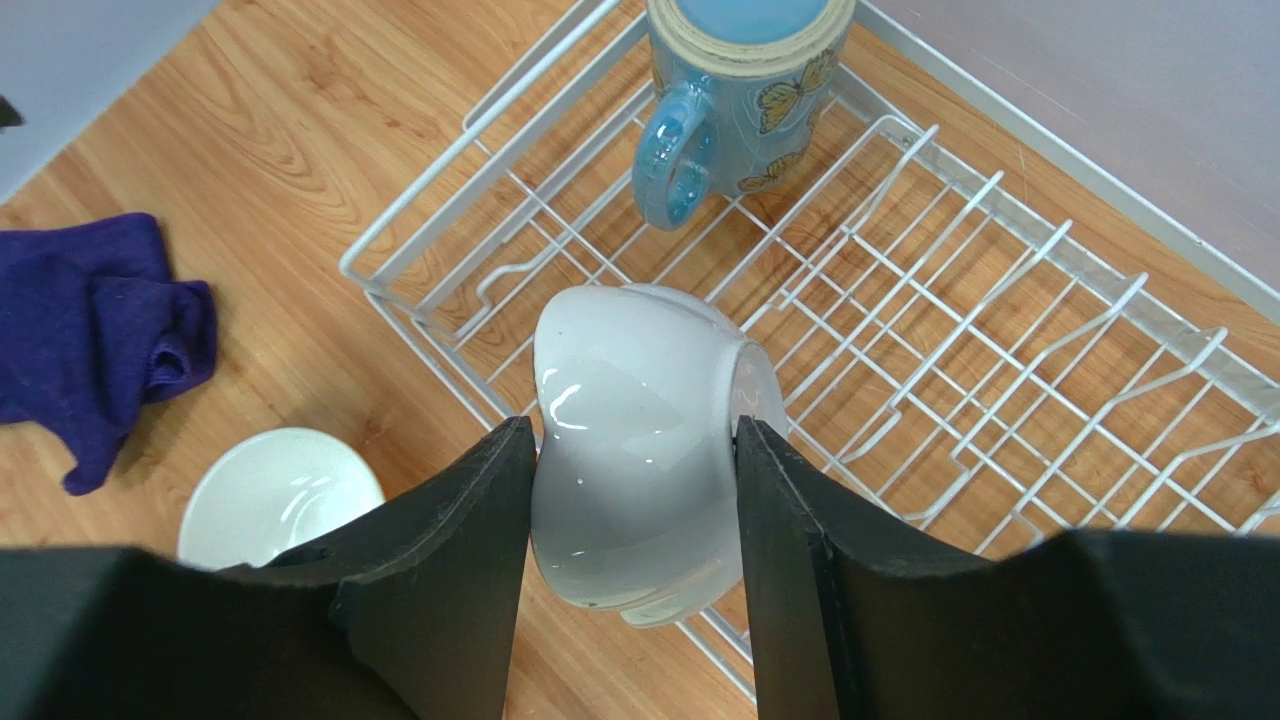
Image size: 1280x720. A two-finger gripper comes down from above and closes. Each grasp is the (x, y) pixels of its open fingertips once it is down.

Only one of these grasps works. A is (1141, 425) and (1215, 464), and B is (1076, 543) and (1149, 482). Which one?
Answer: A

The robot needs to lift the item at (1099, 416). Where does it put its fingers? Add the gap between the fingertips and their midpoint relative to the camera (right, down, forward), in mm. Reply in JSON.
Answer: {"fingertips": [[1124, 373], [1211, 370]], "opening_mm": 36, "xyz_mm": [248, 6, 295]}

